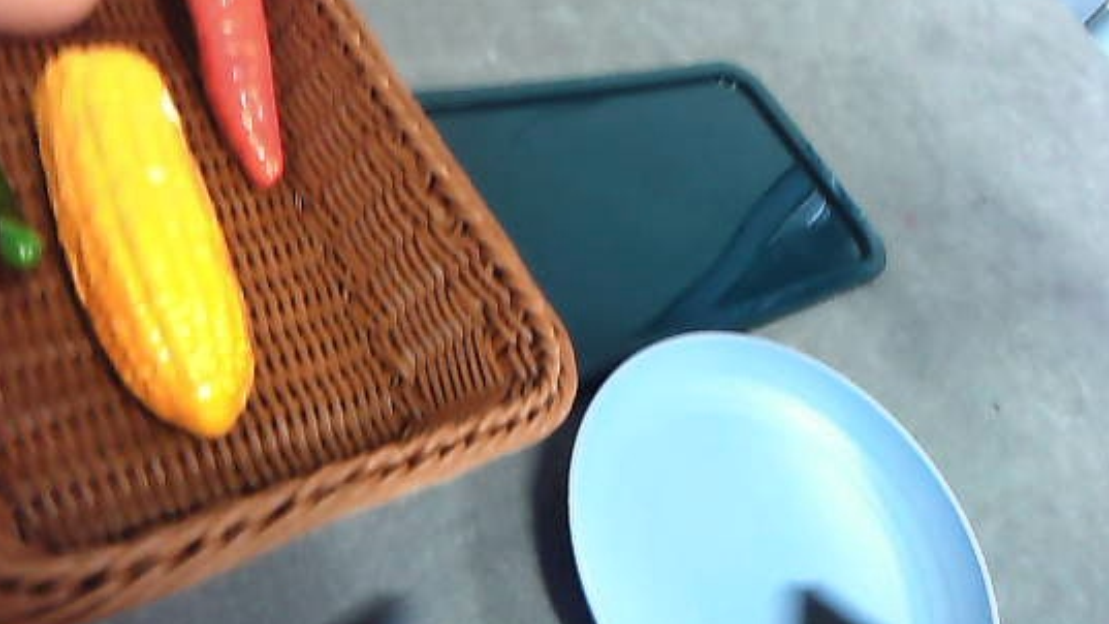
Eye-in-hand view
<question>how long is the stubby orange-yellow corn cob near (143, 238) actually, not in the image
Report lengths in centimetres. A rough figure will do. Return JSON.</question>
<answer>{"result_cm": 14}</answer>
<question>If I'm looking through this camera, how far away is the red-orange carrot near (226, 19)? Report lengths in centimetres. A rough figure will do. Return JSON.</question>
<answer>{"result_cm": 35}</answer>
<question>Checking: how far is the stubby orange-yellow corn cob near (143, 238) from my camera right now? Report lengths in centimetres. A rough figure will do. Return JSON.</question>
<answer>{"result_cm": 28}</answer>
